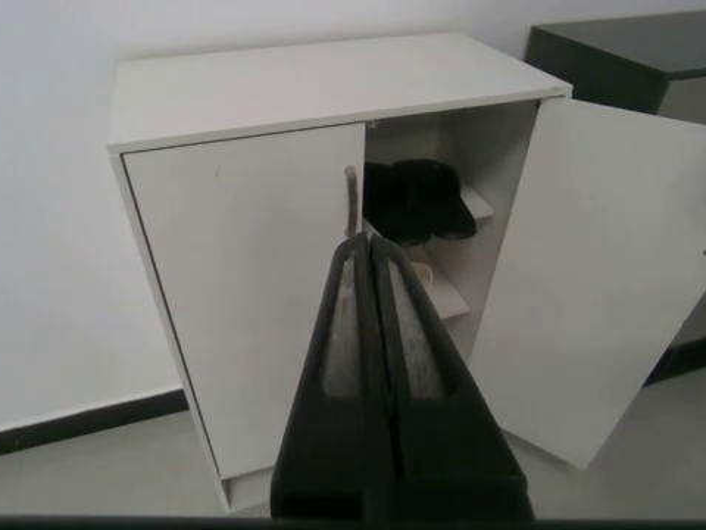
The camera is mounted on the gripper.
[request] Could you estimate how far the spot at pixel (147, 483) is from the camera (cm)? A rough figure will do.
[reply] 91 cm
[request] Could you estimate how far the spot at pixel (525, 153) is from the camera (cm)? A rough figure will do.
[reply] 61 cm
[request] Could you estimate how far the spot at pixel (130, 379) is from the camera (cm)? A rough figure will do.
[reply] 93 cm
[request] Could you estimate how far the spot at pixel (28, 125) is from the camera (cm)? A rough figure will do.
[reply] 61 cm
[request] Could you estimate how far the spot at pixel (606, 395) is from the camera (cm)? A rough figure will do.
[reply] 72 cm
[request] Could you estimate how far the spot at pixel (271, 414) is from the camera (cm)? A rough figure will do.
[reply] 71 cm
